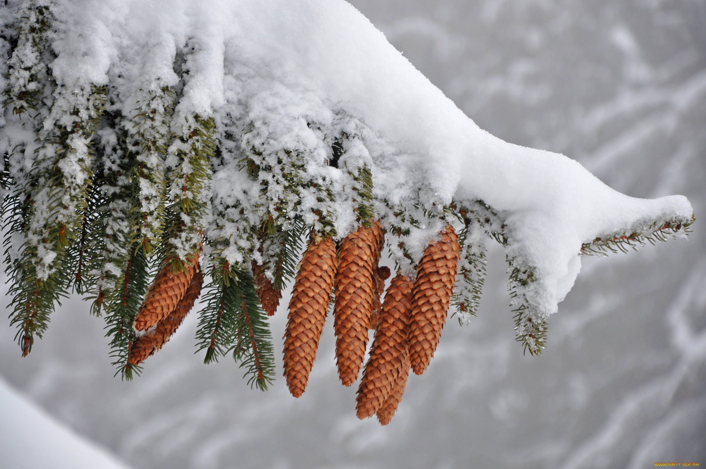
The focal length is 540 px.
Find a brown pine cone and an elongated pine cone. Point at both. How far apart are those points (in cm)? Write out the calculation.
Brown pine cone: pixel (308, 311), depth ≈ 41.1 cm
Elongated pine cone: pixel (354, 299), depth ≈ 41.8 cm
Offset across the image ≈ 3.7 cm
Depth offset = 41.8 - 41.1 = 0.7 cm
Distance = √(offset across the image² + depth offset²) = √(3.7² + 0.7²) = 3.8 cm
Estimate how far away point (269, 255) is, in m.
0.488
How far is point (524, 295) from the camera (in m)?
0.454
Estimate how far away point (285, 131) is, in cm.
43.6
